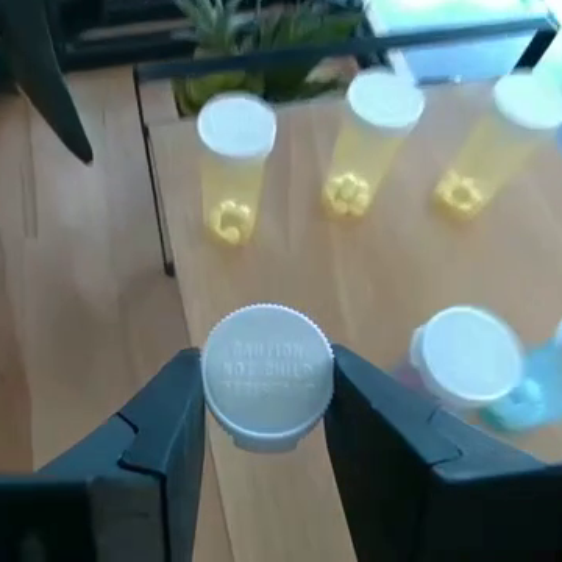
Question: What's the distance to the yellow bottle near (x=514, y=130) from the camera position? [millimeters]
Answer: ~176 mm

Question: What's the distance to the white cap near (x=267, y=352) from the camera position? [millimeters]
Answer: ~97 mm

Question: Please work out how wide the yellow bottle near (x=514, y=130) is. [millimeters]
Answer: ~23 mm

